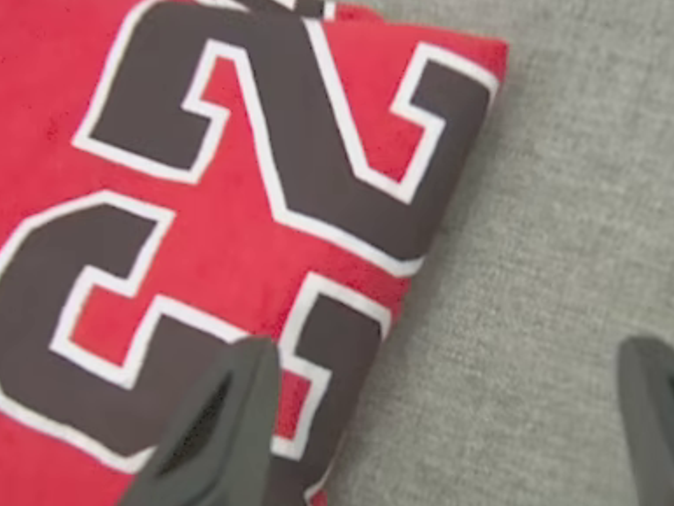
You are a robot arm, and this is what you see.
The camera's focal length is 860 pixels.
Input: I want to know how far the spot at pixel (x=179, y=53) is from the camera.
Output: It's roughly 168 mm from the lens.
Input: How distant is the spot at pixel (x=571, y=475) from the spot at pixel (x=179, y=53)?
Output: Just about 107 mm.
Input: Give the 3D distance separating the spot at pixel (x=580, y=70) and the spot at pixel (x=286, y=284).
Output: Somewhere around 71 mm.
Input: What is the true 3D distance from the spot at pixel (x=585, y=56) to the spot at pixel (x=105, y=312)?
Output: I get 101 mm.
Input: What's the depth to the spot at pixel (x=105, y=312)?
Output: Roughly 155 mm.
